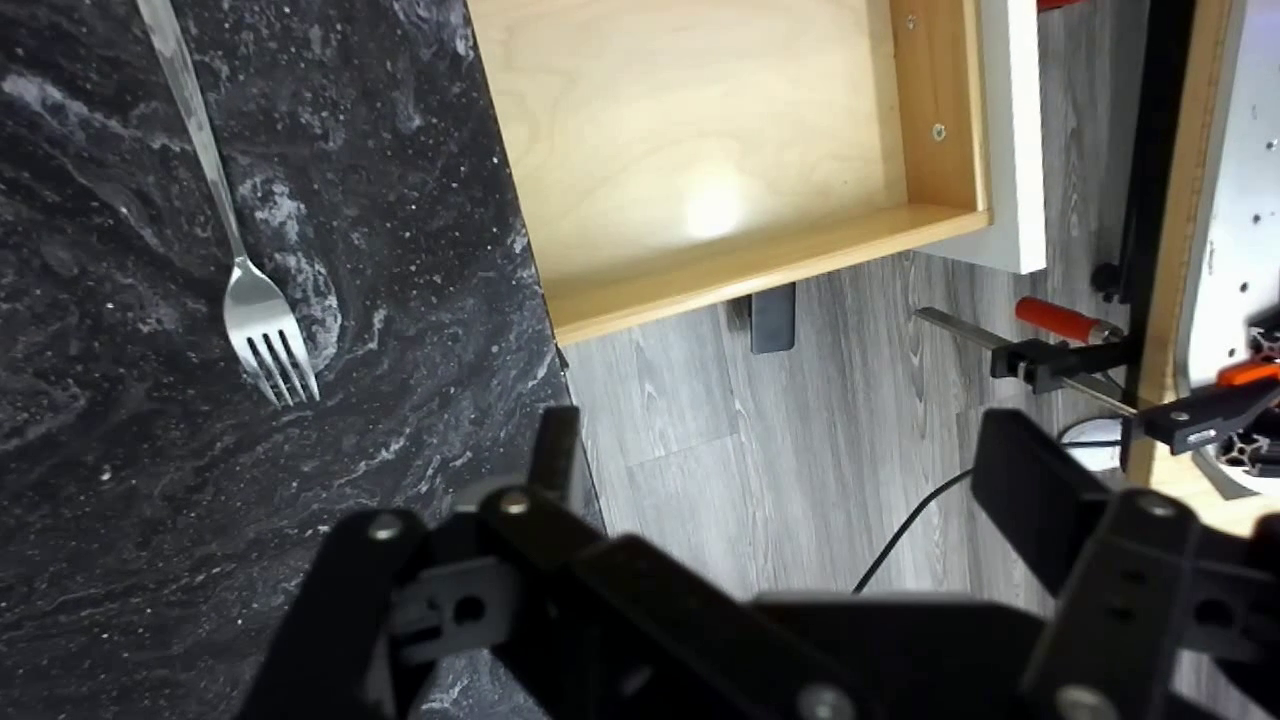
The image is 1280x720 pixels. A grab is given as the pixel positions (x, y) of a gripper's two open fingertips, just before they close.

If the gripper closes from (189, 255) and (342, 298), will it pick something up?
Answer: Yes

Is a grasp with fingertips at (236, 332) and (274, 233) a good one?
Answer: No

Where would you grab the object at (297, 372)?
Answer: [[201, 293], [311, 272]]

